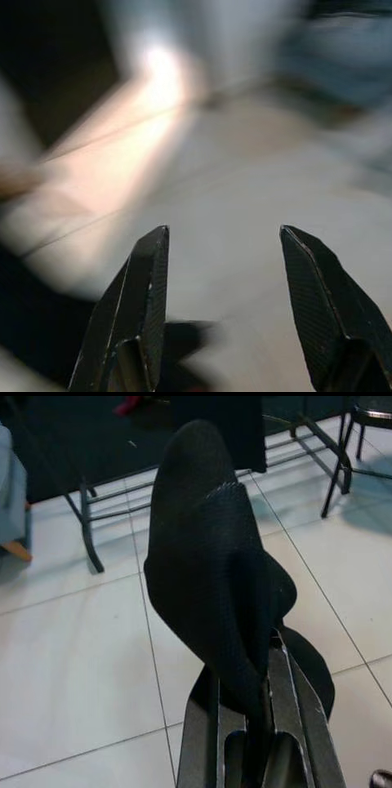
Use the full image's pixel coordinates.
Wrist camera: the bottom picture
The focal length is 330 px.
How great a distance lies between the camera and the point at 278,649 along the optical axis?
7.6cm

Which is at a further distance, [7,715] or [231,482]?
[7,715]

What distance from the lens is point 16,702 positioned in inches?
37.06

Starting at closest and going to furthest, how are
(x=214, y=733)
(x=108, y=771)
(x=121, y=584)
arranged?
(x=214, y=733)
(x=108, y=771)
(x=121, y=584)

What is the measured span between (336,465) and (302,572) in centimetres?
42.5

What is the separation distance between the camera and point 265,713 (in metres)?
0.070

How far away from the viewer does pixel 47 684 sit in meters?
0.955

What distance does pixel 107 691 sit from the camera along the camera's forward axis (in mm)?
914

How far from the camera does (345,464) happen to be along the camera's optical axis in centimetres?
112.9

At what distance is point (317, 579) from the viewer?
3.279 feet

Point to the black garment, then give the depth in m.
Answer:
(217, 583), 0.071 m

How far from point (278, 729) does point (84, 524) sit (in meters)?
1.279

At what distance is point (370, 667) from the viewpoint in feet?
2.711

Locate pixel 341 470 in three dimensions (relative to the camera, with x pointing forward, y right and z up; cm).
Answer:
(115.8, 53.1, 44.6)

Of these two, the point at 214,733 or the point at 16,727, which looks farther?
the point at 16,727

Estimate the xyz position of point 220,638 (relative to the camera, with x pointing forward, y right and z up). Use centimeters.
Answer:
(7.1, 0.5, -1.0)

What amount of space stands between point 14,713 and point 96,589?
426mm

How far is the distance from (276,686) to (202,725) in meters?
0.017
